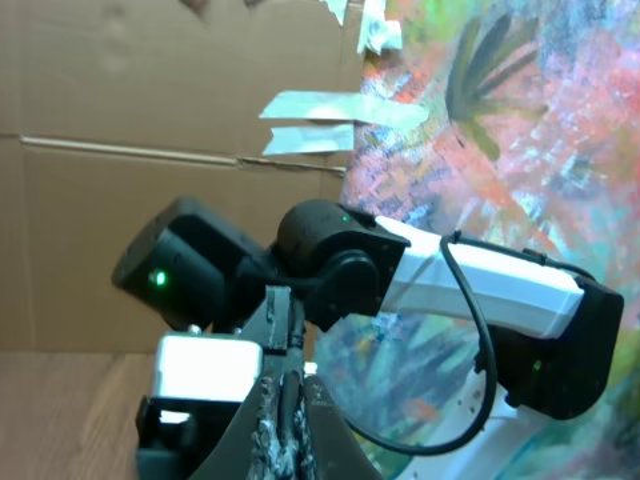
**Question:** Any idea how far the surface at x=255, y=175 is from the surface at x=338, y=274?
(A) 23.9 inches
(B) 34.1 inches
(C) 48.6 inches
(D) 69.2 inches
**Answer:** (A) 23.9 inches

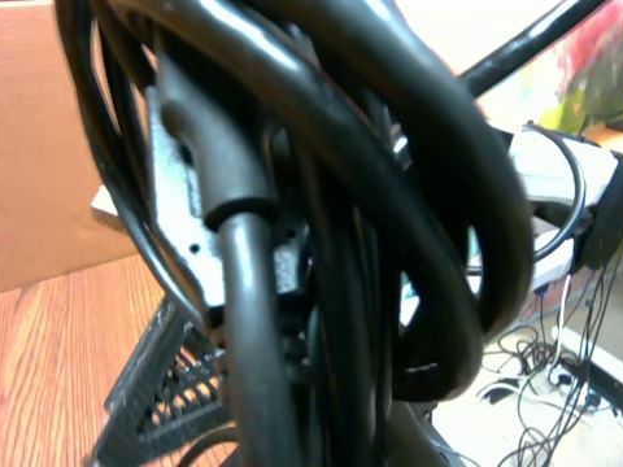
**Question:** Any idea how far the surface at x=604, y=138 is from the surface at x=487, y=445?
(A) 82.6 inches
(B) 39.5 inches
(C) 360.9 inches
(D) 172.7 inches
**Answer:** (B) 39.5 inches

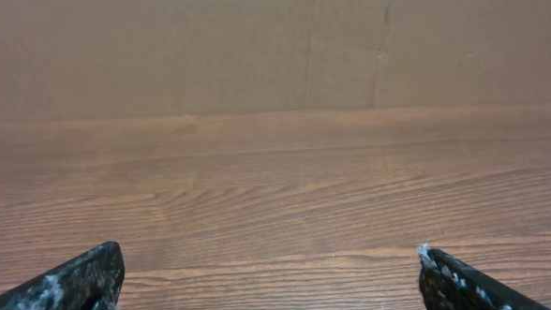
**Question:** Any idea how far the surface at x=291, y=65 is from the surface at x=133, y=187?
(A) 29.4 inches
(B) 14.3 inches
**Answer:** (B) 14.3 inches

